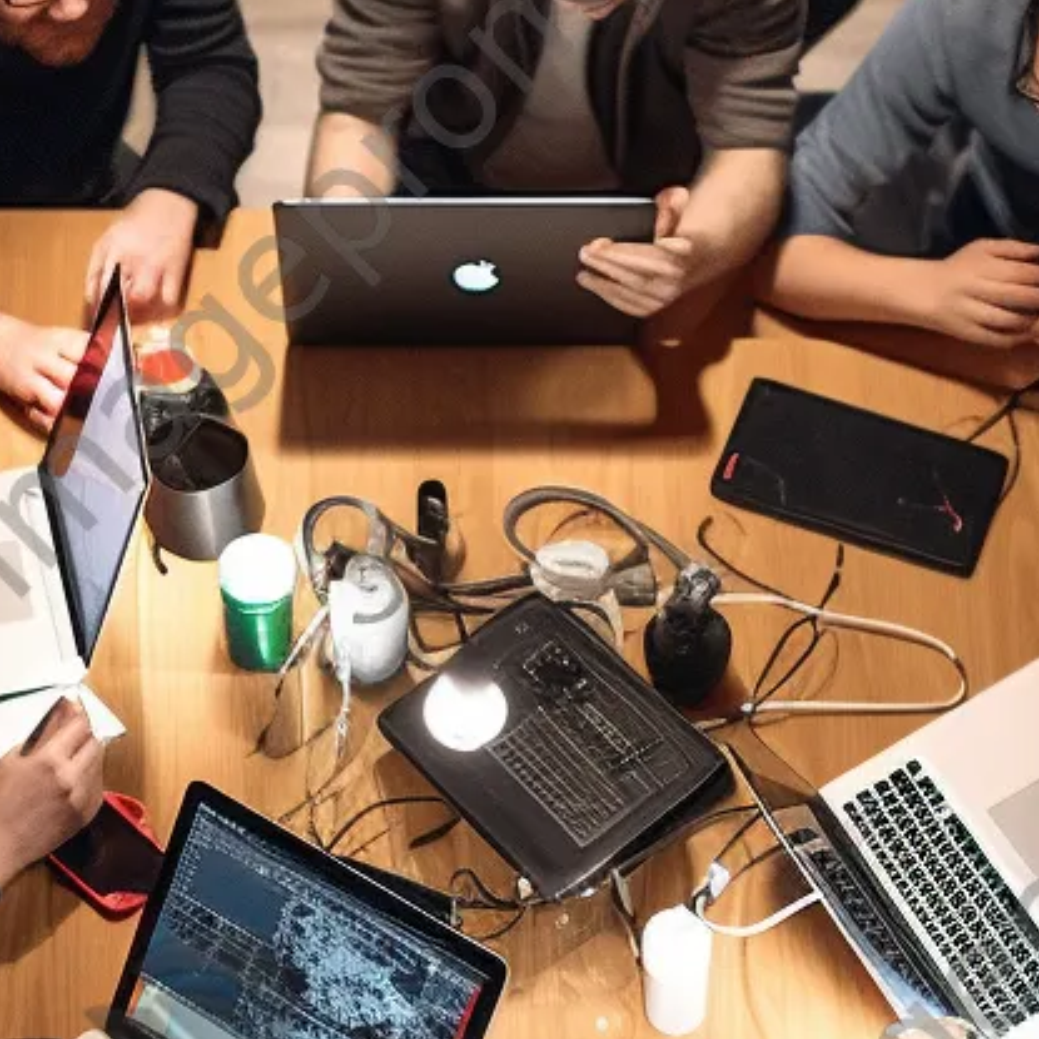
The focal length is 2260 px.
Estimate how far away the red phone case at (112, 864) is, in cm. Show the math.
Opposite edges: (141, 803), (66, 887)
Physical size ≈ 11.9 cm
Size in the image = √((141 − 66)² + (887 − 803)²) = 113 px
Distance = focal length × physical size ÷ size in the image = 2260 × 11.9 ÷ 113 = 238.0 cm
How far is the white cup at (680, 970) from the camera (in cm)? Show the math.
Opposite edges: (678, 905), (677, 1036)
Physical size ≈ 13.1 cm
Size in the image = √((678 − 677)² + (1036 − 905)²) = 131 px
Distance = focal length × physical size ÷ size in the image = 2260 × 13.1 ÷ 131 = 226.0 cm
